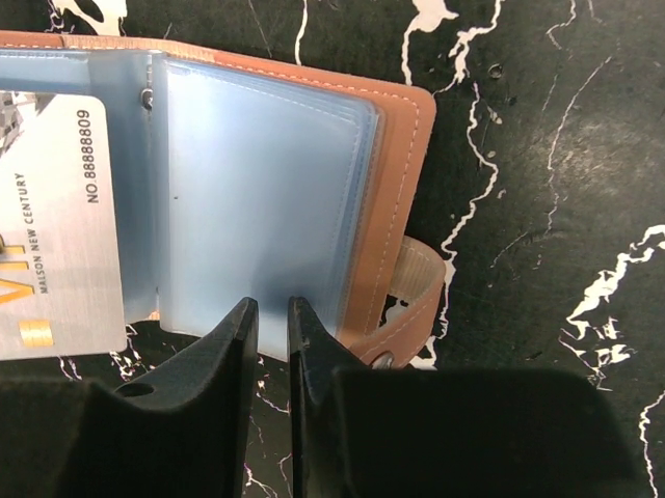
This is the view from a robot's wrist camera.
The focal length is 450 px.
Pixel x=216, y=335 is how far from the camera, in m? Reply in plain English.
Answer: Pixel x=216, y=335 lies at roughly 0.104 m from the camera.
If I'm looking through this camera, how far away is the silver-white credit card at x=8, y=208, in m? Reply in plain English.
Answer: The silver-white credit card at x=8, y=208 has a depth from the camera of 0.109 m.
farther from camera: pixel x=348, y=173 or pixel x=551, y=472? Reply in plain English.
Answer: Between pixel x=551, y=472 and pixel x=348, y=173, the one that lies farther from the camera is pixel x=348, y=173.
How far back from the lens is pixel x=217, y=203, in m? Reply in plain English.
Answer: The range from the camera to pixel x=217, y=203 is 0.133 m.
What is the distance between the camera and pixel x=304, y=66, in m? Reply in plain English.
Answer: In camera coordinates, pixel x=304, y=66 has a depth of 0.114 m.
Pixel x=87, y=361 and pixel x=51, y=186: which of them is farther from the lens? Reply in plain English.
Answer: Checking pixel x=87, y=361 against pixel x=51, y=186, the farther from the camera turns out to be pixel x=87, y=361.
